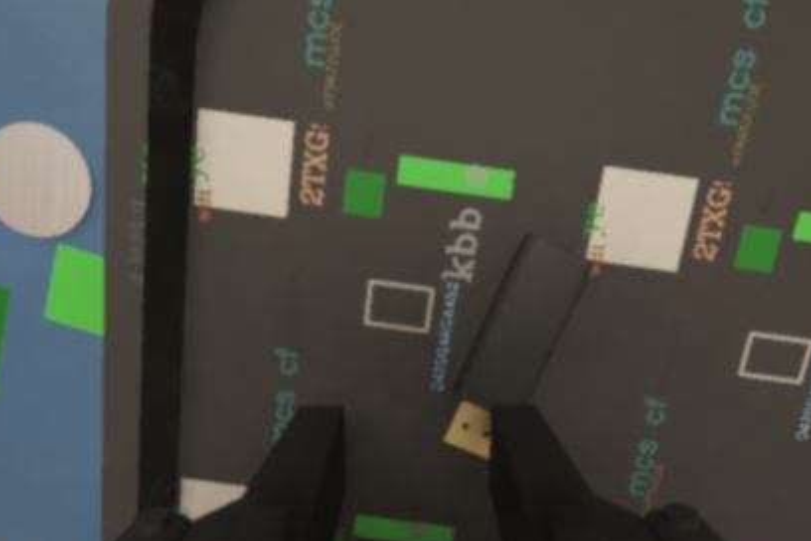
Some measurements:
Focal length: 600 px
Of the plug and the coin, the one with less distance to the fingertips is the plug.
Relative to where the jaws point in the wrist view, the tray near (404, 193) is 5.3 centimetres up.
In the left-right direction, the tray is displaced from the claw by 0.3 centimetres to the left.
